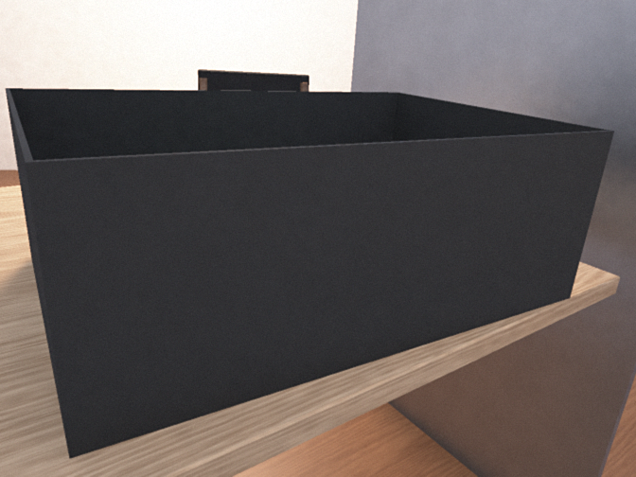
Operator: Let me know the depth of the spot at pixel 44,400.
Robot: 432 millimetres
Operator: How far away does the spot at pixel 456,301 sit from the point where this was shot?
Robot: 549 millimetres
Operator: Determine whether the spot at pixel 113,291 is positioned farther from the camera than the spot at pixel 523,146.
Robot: no
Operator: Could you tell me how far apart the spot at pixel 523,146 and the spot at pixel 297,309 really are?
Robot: 286 millimetres
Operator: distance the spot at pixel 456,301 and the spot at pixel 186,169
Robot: 332 millimetres
